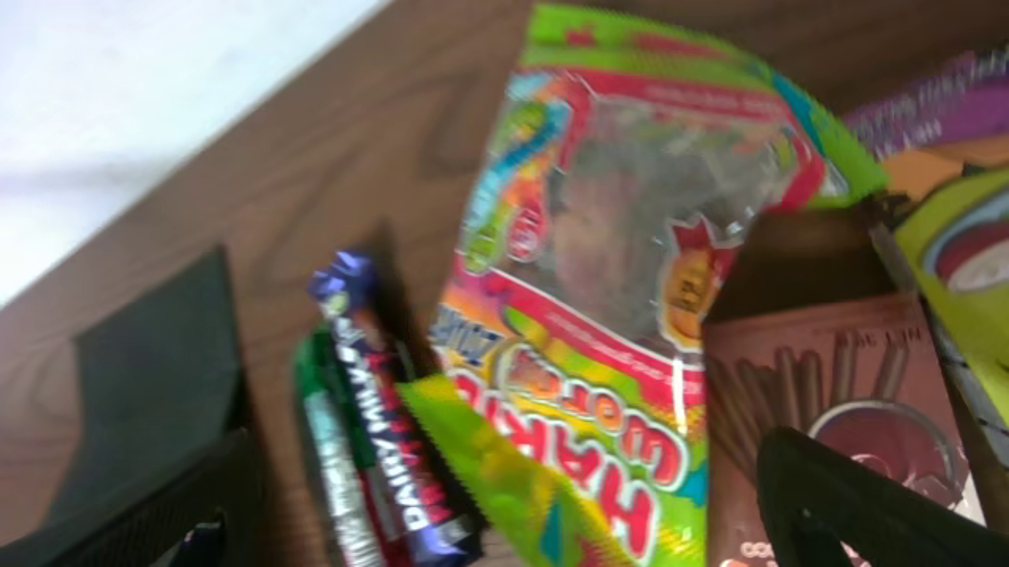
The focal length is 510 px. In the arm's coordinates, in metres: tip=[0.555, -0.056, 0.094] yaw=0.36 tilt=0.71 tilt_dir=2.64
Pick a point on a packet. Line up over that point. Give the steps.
Packet: at (443, 537)
Going straight down, the gripper lands at: (598, 422)
Error right in the picture ≈ -0.073 m
Error up in the picture ≈ -0.056 m
Picture right, in the arm's axes = (cos(yaw), sin(yaw)) = (cos(0.36), sin(0.36)) = (0.936, 0.352)
Picture up, in the arm's axes = (-sin(yaw), cos(yaw)) = (-0.352, 0.936)
Move = error right × picture right + error up × picture up = -0.073 × (0.936, 0.352) + (-0.056) × (-0.352, 0.936) = (-0.049, -0.078) m
New position = tip + move = (0.555, -0.056) + (-0.049, -0.078) = (0.506, -0.134) m
Length of the move = √((-0.049)² + (-0.078)²) = 0.092 m
Lined up already (within 0.02 m)? 0.092 ≥ 0.02, so no
